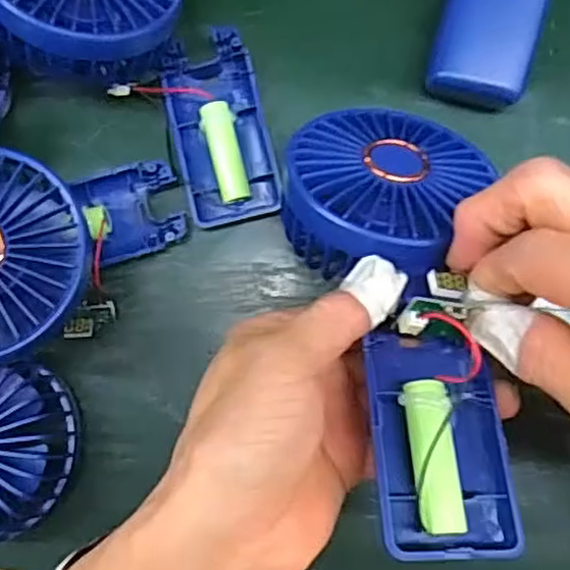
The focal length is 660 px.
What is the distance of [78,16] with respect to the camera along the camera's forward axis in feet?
0.857

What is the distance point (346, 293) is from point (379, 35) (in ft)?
0.541

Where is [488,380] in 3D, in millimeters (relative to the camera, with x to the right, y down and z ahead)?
(70, 33, 234)

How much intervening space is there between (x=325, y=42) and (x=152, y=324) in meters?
0.166

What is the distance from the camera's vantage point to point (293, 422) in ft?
0.648

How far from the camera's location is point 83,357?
0.315 m

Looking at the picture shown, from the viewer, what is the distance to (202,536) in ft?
0.640

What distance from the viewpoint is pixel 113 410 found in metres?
0.325

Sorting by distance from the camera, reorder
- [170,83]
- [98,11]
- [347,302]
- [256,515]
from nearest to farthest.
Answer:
[256,515] → [347,302] → [98,11] → [170,83]

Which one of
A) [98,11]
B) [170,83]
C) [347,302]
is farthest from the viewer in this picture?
[170,83]

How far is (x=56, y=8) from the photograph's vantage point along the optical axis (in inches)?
10.20

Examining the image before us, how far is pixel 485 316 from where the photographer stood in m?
0.224

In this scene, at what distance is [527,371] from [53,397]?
20.1 cm

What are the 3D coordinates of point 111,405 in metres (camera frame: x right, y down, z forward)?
(-0.086, 0.060, 0.324)

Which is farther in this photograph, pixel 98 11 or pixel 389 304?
pixel 98 11

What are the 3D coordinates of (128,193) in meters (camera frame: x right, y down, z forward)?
(-0.078, -0.046, 0.321)

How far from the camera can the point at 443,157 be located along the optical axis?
28.2 centimetres

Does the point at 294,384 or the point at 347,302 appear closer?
the point at 294,384

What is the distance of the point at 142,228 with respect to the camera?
1.043 feet

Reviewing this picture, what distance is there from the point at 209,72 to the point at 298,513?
21.3 cm

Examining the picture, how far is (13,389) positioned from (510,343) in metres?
0.204

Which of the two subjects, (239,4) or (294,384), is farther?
(239,4)

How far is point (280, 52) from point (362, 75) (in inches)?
1.67
